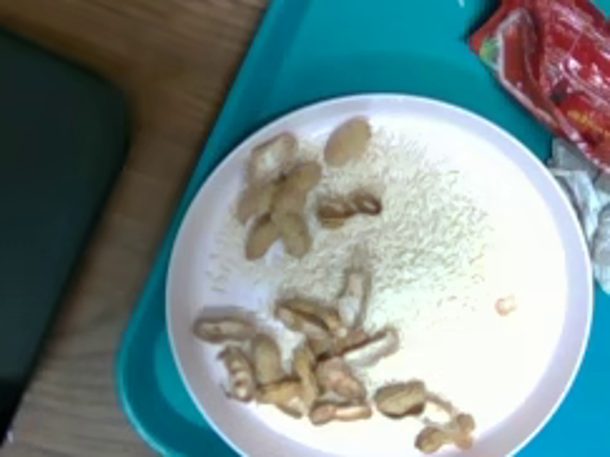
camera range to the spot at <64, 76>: 35.8 cm
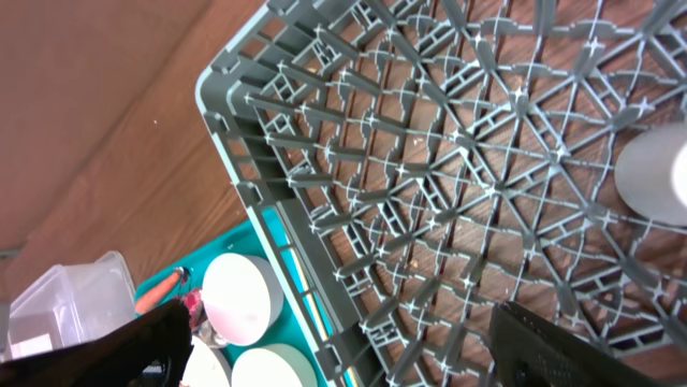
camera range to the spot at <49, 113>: 56.7 cm
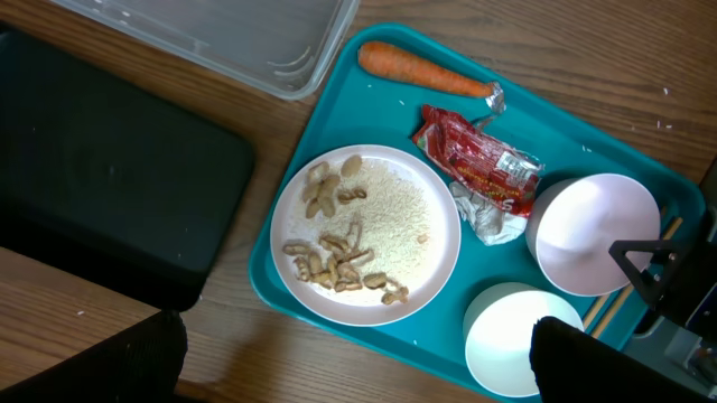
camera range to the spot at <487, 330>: 39.5 cm
